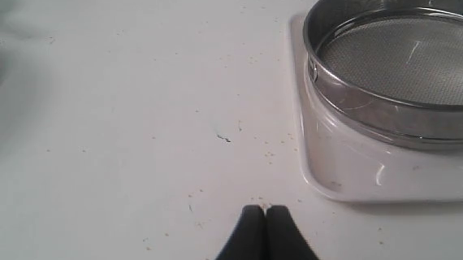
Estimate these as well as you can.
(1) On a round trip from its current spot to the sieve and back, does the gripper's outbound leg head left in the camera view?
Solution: no
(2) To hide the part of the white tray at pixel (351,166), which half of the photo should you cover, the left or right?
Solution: right
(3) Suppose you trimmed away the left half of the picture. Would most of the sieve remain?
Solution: yes
